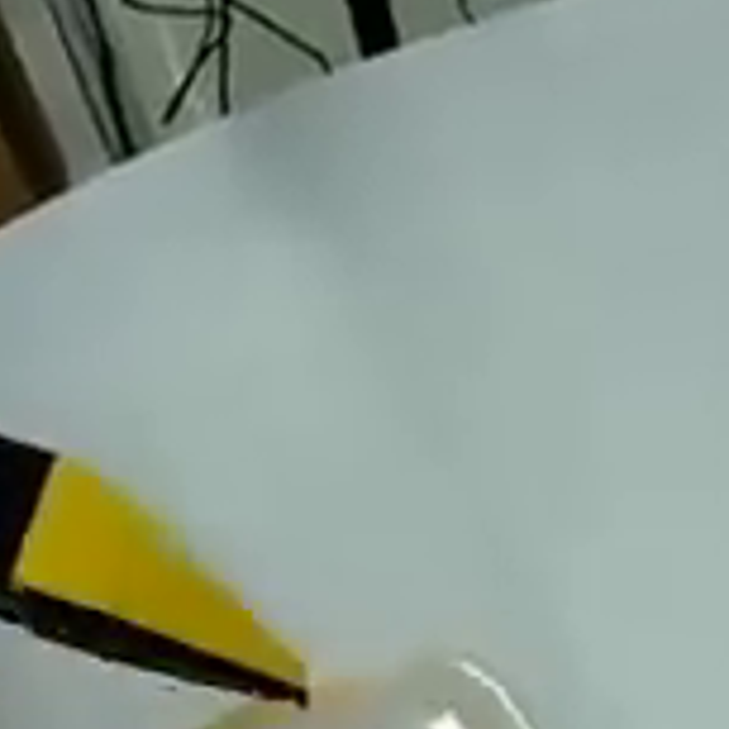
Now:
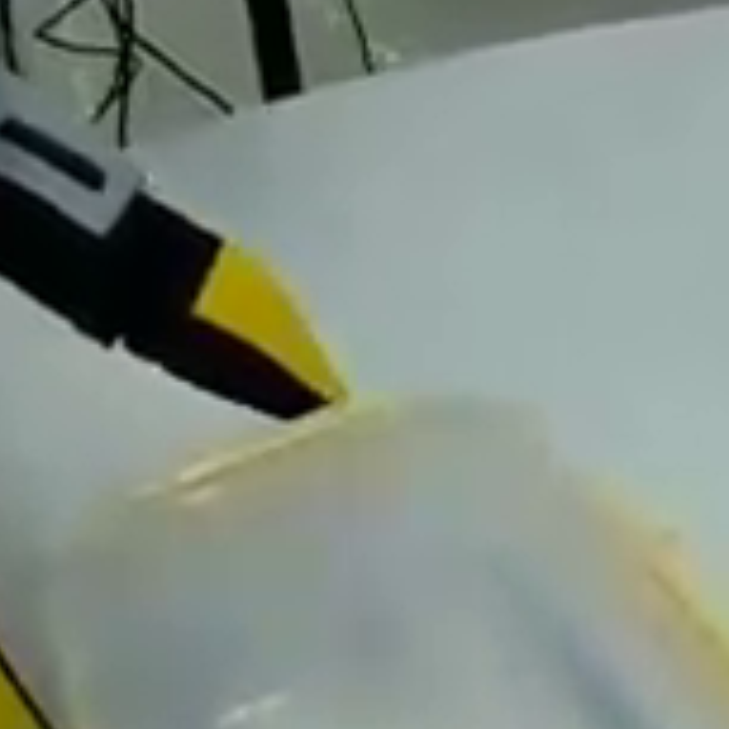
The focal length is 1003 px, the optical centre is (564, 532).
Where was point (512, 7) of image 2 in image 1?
out of view
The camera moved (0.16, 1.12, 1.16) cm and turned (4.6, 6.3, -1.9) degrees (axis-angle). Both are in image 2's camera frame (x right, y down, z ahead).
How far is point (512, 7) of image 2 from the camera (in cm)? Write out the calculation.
In image 1: out of view, so can't triangulate
Depth ≈ 264.6 cm
